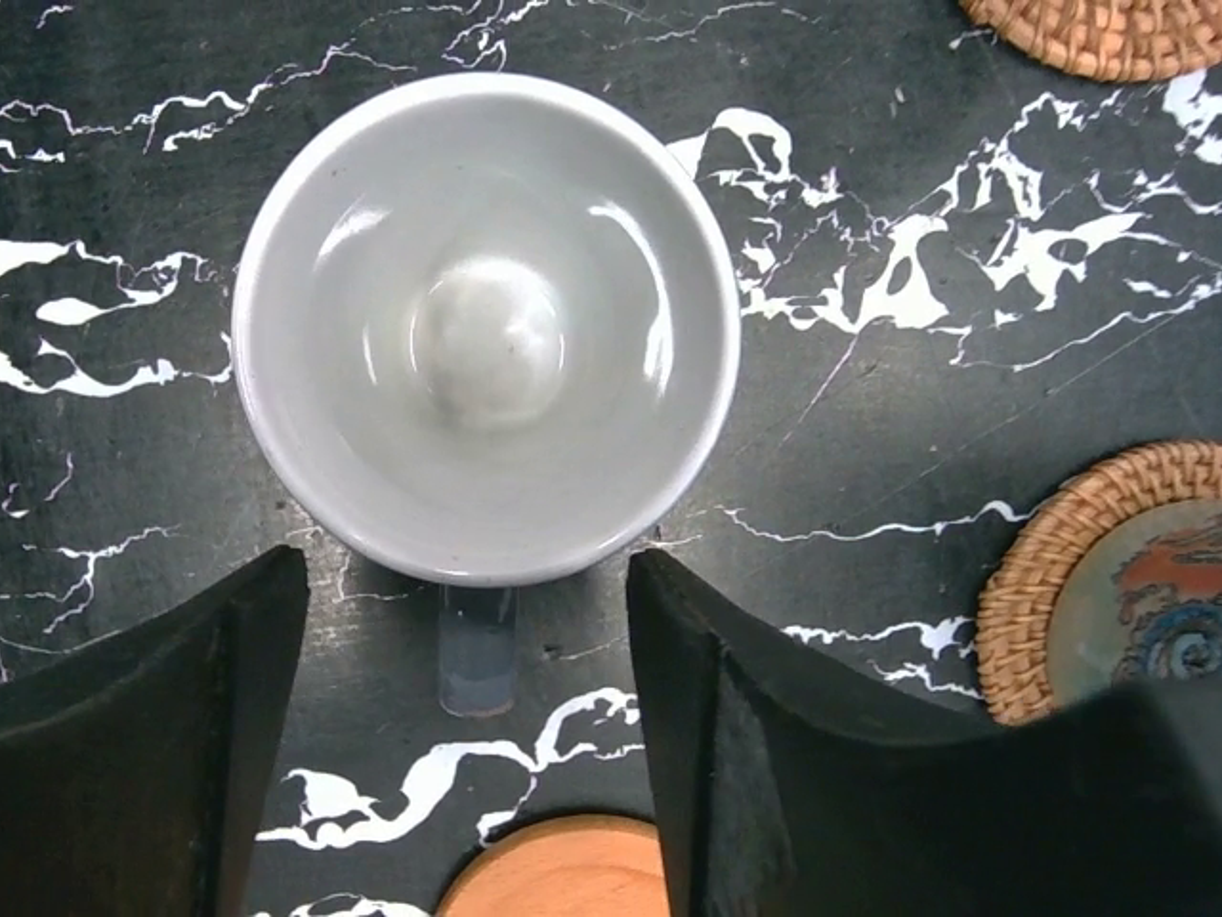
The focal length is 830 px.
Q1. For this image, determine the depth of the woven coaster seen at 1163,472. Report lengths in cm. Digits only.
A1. 20

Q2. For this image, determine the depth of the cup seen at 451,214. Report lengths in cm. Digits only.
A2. 12

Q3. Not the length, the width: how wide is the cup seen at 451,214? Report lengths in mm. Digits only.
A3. 67

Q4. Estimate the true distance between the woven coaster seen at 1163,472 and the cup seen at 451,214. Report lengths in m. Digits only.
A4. 0.20

